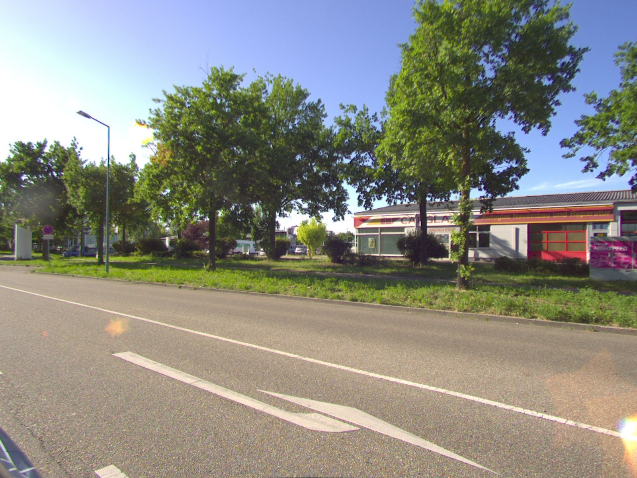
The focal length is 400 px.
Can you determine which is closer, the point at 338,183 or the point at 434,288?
the point at 434,288

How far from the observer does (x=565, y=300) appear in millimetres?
10034

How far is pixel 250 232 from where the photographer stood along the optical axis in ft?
59.3

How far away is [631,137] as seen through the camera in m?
14.9

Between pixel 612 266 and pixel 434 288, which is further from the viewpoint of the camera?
pixel 612 266

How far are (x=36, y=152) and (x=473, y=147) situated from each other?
35062 mm

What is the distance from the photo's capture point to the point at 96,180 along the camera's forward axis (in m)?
26.9

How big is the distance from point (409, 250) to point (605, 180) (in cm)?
946

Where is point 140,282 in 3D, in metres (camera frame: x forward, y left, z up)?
(18.29, 8.28, -1.97)

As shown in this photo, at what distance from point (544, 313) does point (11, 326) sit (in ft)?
36.2

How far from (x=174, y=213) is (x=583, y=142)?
66.1 ft

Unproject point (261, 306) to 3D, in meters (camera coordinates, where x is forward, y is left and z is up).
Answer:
(11.39, 1.63, -1.87)

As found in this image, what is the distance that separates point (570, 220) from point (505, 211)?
13.3 ft

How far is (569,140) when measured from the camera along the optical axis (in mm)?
17332

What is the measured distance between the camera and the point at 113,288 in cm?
1634

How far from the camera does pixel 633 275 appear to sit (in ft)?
48.8

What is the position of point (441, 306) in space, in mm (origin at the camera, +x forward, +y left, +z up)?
(10292, -3159, -1676)

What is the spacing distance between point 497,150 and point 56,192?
113 feet

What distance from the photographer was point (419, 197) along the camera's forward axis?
18.4 metres

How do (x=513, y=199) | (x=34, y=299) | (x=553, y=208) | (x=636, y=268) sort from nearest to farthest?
(x=34, y=299), (x=636, y=268), (x=553, y=208), (x=513, y=199)

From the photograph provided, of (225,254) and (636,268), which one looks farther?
(225,254)

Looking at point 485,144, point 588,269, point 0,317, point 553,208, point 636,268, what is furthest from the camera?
point 553,208

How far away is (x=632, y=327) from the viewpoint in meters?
7.99
